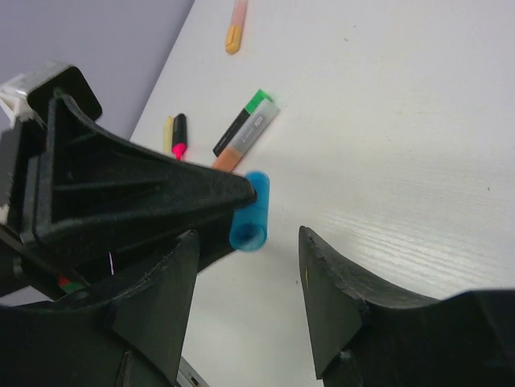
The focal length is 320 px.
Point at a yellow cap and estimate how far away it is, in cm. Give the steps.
Pixel: (233, 39)
Endpoints: (230, 54), (235, 25)
Span in the image = sqrt((235 - 230)^2 + (54 - 25)^2) = 29 px
Real span ≈ 4.5 cm
Depth = focal length * real span / span in the image = 320 * 4.5 / 29 = 49.7 cm
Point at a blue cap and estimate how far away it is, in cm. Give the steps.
Pixel: (249, 227)
Endpoints: (236, 210), (267, 212)
Span in the image = sqrt((267 - 236)^2 + (212 - 210)^2) = 31 px
Real span ≈ 1.4 cm
Depth = focal length * real span / span in the image = 320 * 1.4 / 31 = 14.5 cm
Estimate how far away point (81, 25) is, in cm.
56.7
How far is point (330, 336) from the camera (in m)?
0.081
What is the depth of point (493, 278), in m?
0.203
